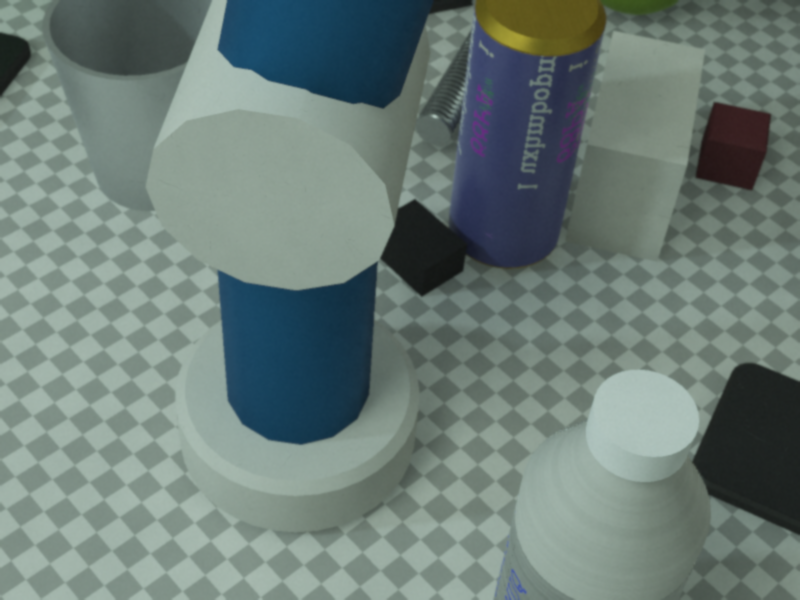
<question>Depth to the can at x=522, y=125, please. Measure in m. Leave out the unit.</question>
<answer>0.533</answer>
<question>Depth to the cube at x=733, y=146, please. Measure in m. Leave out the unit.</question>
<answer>0.630</answer>
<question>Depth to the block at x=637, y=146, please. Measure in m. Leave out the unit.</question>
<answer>0.572</answer>
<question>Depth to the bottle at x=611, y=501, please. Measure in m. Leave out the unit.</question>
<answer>0.376</answer>
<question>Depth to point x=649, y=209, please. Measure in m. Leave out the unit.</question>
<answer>0.591</answer>
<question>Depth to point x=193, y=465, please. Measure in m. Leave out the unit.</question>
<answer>0.507</answer>
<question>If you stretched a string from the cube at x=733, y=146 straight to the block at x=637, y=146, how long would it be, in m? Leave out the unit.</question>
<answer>0.081</answer>
